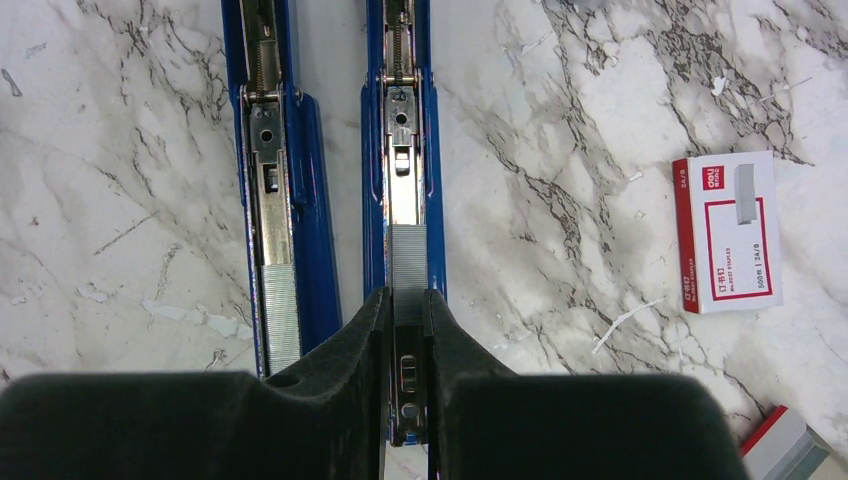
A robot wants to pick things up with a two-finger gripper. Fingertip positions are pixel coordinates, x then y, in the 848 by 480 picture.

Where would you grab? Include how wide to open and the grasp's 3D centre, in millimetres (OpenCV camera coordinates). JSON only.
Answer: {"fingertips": [[656, 239], [786, 225]], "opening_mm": 62, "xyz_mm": [133, -5, 194]}

